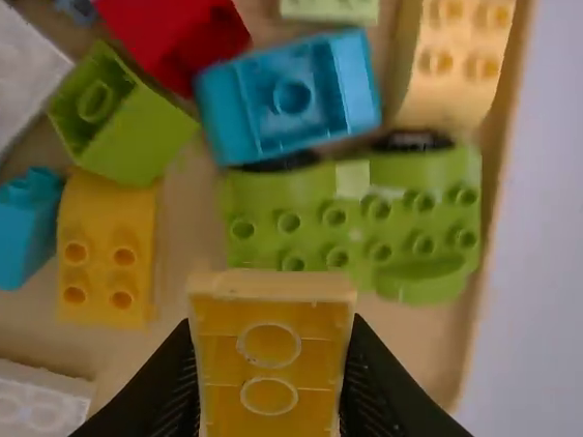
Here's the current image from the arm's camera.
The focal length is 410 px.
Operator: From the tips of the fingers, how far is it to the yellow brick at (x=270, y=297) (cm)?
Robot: 2.7cm in a straight line.
